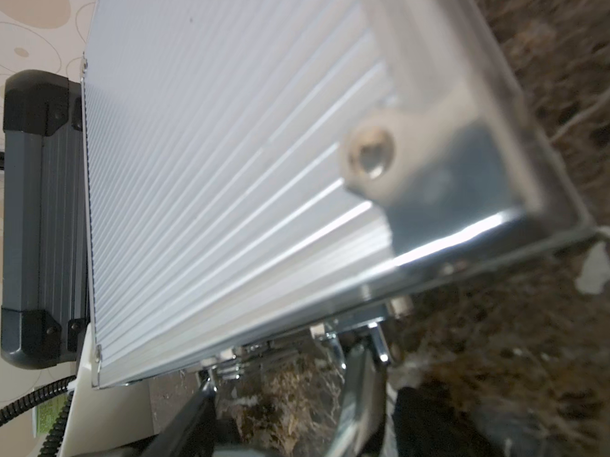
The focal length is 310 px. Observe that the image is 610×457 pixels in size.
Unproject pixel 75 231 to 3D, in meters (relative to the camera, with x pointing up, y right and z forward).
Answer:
(-0.002, -0.189, 0.253)

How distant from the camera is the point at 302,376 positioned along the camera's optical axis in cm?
13.9

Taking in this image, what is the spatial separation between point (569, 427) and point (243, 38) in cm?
11.4

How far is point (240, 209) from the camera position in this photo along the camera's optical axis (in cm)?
7.1

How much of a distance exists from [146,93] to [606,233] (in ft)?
0.478

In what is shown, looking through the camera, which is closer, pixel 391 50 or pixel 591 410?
pixel 391 50

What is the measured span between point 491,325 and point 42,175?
11.82 inches

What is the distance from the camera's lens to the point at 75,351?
0.835 ft

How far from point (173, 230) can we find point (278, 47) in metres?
0.060

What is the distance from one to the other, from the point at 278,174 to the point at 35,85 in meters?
0.271

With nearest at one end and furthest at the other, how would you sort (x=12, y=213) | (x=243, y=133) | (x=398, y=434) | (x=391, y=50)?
1. (x=391, y=50)
2. (x=243, y=133)
3. (x=398, y=434)
4. (x=12, y=213)

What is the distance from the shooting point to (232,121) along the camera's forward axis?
0.239 feet

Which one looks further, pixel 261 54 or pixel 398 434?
pixel 398 434

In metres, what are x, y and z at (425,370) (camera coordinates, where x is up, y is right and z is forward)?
(-0.042, 0.039, 0.099)

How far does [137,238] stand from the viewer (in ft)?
0.391

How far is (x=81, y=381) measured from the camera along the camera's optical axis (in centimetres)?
17.9

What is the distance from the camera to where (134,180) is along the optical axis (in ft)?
0.407

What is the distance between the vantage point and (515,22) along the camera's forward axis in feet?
0.276

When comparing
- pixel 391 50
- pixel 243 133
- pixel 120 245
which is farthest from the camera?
pixel 120 245

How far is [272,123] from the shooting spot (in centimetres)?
6.3

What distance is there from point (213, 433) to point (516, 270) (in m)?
0.098

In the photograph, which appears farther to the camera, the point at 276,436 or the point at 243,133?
the point at 276,436

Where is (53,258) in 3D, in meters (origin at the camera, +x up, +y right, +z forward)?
(-0.022, -0.201, 0.244)
